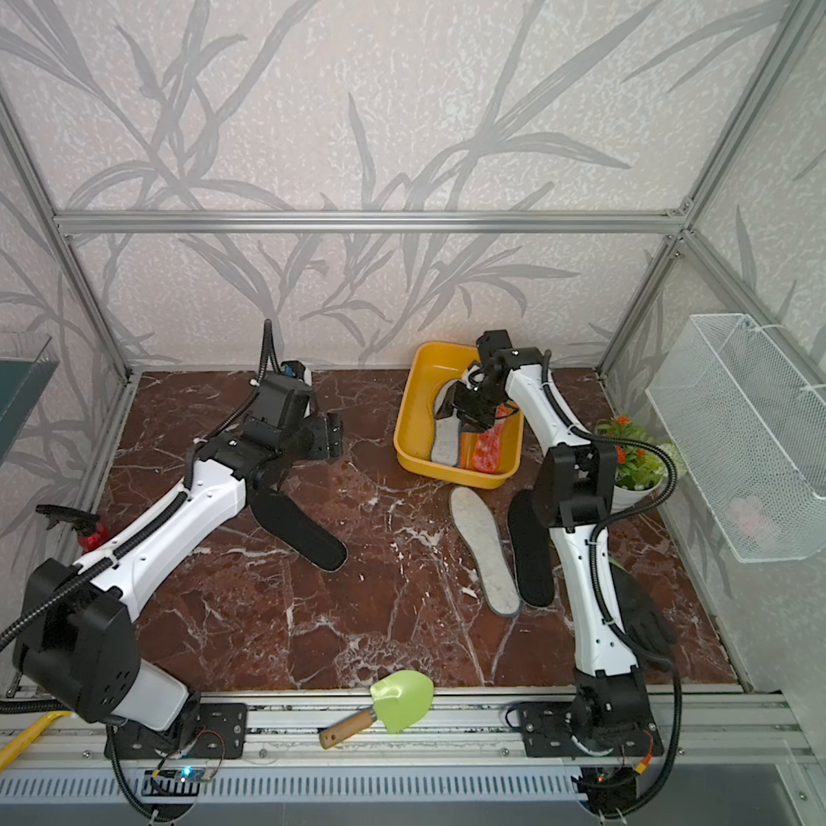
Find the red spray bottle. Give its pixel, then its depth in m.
(55, 514), 0.801 m
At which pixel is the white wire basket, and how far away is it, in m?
(793, 486), 0.618 m
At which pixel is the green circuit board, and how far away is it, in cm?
(185, 773), 71.7 cm
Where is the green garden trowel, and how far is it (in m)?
(403, 700), 0.777 m
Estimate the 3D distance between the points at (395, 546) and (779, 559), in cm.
56.8
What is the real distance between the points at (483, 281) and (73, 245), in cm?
83.8
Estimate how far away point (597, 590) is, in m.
0.686
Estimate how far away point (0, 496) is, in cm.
84.5
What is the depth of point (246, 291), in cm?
110.0
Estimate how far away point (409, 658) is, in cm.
82.0
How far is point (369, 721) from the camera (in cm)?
75.1
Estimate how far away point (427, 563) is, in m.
0.917
